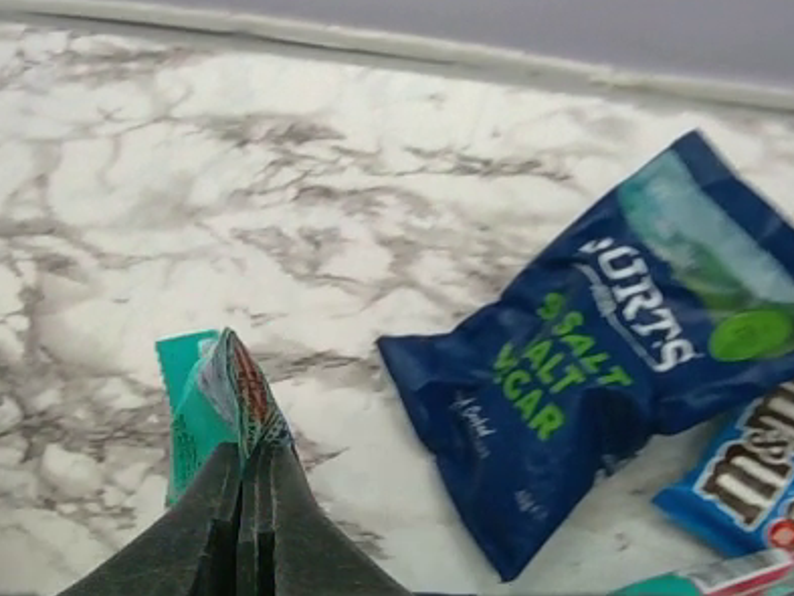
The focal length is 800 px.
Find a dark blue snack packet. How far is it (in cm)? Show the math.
Location: (679, 298)
Endpoints: (439, 463), (792, 228)
Apparent size = √((792 − 439)² + (463 − 228)²) = 424 px
Physical size ≈ 17.9 cm
Distance = focal length × physical size ÷ apparent size = 800 × 17.9 ÷ 424 = 33.8 cm
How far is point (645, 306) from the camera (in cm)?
34.5
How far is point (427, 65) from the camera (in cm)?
54.0
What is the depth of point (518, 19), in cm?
52.1
